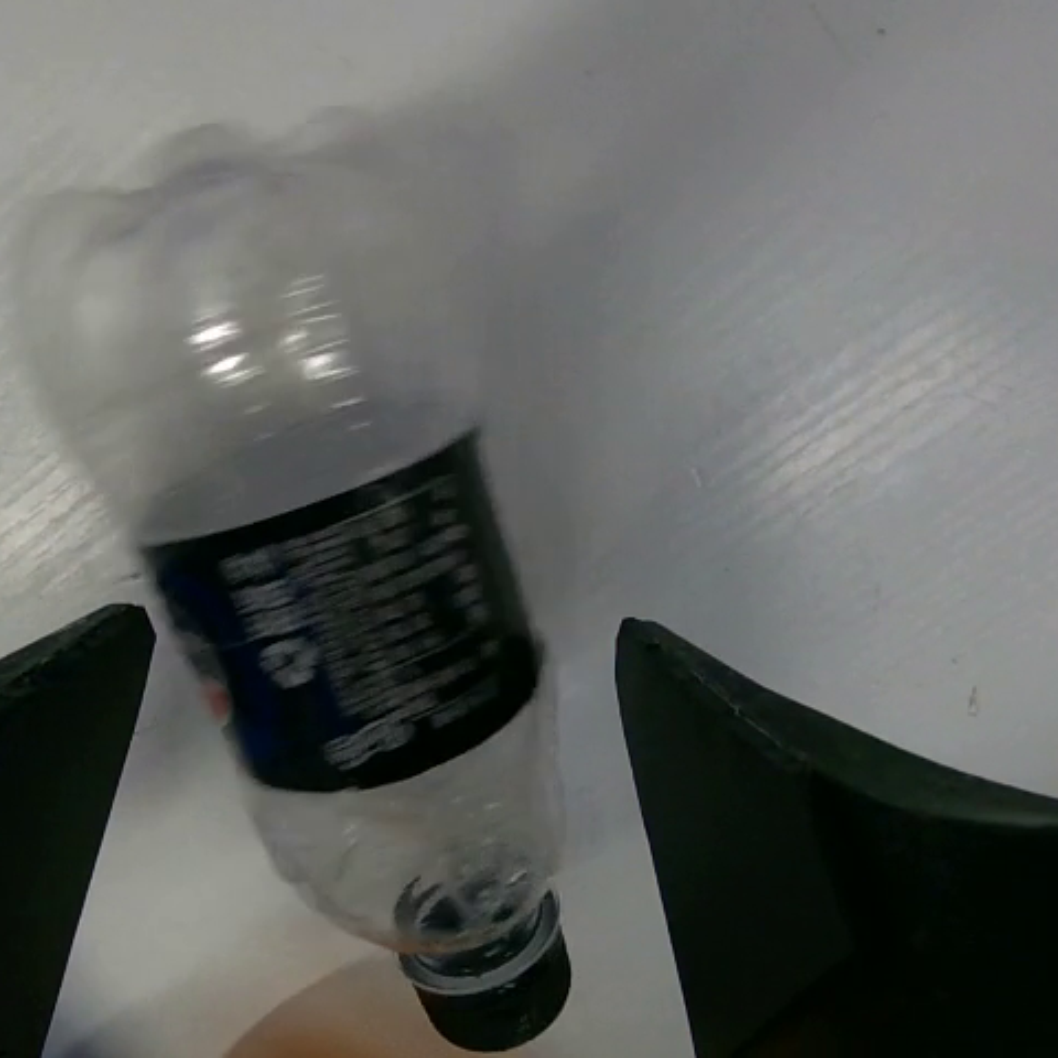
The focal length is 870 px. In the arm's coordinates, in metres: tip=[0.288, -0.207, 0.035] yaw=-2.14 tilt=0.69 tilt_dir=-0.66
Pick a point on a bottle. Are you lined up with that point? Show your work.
Bottle: at (252, 342)
Spot straight below the gripper: (376, 633)
Error right in the image: about -0.022 m
Error up in the image: about 0.050 m
Image right, in the arm's axes = (cos(yaw), sin(yaw)) = (cos(-2.14), sin(-2.14)) = (-0.539, -0.842)
Image up, in the arm's axes = (-sin(yaw), cos(yaw)) = (0.842, -0.539)
Move = error right * image right + error up * image up = -0.022 * (-0.539, -0.842) + 0.050 * (0.842, -0.539) = (0.054, -0.008) m
Target = tip + move = (0.288, -0.207) + (0.054, -0.008) = (0.342, -0.215) m
Length of the move = sqrt(0.054^2 + (-0.008)^2) = 0.055 m
Lined up (within 0.02 m)? 0.055 >= 0.02, so no
